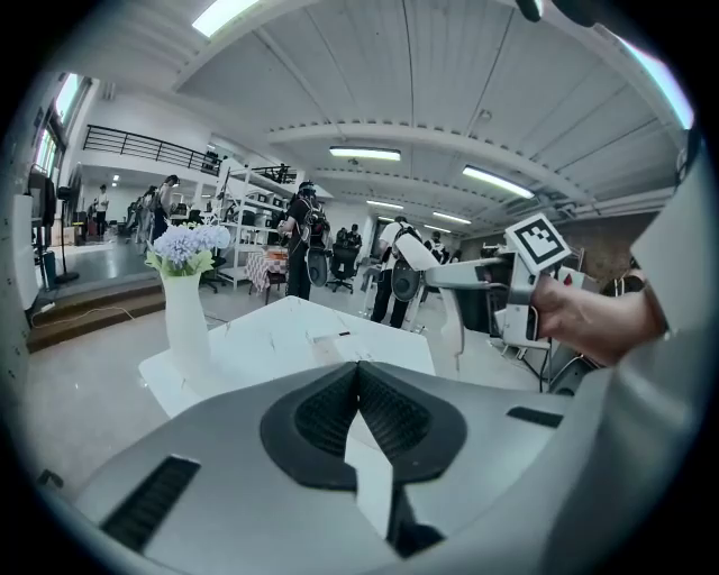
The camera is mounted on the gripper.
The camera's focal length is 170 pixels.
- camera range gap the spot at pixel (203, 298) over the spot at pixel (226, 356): 1.42 m
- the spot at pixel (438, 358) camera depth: 1.81 m
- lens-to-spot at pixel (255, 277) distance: 2.03 m
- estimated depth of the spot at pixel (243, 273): 2.52 m
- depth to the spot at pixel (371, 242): 4.70 m
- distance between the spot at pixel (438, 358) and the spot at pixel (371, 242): 3.61 m
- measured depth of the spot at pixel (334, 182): 4.51 m
